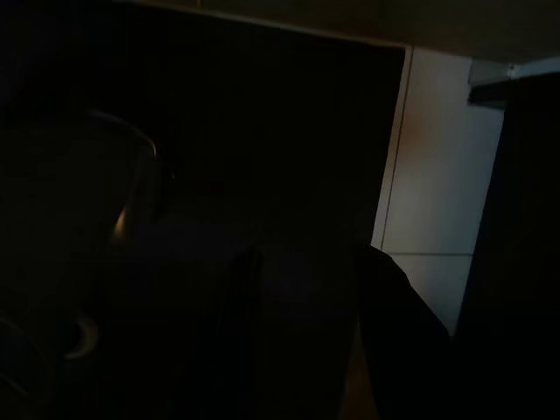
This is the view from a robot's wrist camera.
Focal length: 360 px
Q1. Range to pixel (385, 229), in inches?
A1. 26.5in

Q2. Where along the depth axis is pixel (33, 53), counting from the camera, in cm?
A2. 49.3cm

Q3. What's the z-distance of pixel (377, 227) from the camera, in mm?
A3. 669mm

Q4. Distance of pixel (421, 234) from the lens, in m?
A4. 0.695m

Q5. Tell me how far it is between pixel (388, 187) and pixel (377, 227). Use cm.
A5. 7.8cm

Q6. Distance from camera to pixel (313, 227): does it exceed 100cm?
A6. No

